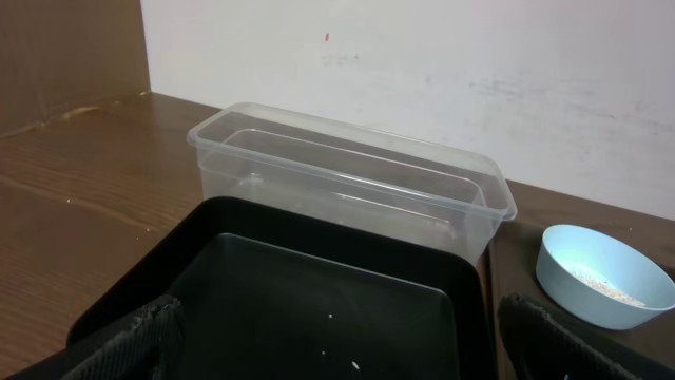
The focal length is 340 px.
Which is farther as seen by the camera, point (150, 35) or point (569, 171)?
point (150, 35)

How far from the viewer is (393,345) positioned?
280mm

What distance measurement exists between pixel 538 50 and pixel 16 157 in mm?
742

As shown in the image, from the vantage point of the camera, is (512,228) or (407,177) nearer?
(407,177)

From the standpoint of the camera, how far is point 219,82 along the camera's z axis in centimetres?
65.8

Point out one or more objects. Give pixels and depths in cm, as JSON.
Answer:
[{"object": "black bin", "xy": [315, 285], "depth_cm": 32.4}, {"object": "white wall", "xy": [423, 63], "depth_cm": 55.0}]

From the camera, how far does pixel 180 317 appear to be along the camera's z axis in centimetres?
9.5

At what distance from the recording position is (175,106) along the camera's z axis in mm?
677

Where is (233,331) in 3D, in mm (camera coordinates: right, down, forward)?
(-85, 112, 270)

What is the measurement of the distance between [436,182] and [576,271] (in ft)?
0.616

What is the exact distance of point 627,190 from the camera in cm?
56.5

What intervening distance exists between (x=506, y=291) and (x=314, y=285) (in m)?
0.201

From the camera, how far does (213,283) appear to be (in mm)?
308

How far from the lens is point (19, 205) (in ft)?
1.211

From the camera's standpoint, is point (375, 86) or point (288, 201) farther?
point (375, 86)

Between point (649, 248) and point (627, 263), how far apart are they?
0.162 metres

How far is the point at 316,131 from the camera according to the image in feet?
1.462

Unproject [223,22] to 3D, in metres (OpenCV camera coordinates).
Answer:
(-0.208, -0.297, 0.602)
